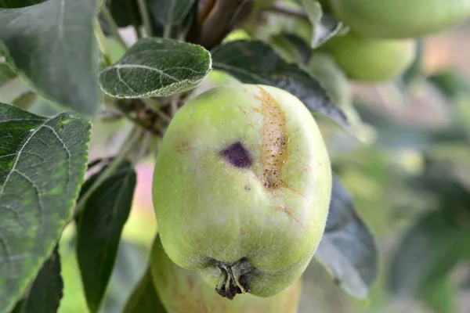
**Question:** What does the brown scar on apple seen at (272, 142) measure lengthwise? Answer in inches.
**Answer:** around 1.0 inches

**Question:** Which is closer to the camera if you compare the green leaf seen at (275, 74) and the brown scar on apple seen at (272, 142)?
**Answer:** the brown scar on apple

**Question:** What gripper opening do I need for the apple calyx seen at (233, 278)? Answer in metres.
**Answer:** around 0.010 metres

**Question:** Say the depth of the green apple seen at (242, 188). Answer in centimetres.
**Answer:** around 20.6 centimetres

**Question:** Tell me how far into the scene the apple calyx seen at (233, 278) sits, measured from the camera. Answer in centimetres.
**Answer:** around 21.6 centimetres

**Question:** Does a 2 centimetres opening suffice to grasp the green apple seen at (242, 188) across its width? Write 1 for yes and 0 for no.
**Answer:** 0

